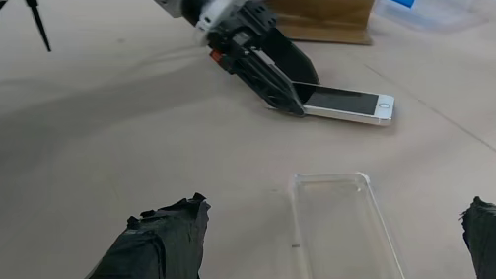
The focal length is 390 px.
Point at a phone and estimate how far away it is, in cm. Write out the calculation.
Position in the image: (355, 106)
Opposite edges: (300, 98), (391, 111)
Size in the image = sqrt((391 - 300)**2 + (111 - 98)**2) = 92 px
Physical size ~ 8.3 cm
Distance from the camera = focal length * physical size / size in the image = 390 * 8.3 / 92 = 35.2 cm
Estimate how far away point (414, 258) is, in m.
0.239
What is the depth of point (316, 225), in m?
0.259
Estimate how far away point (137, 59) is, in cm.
40.6
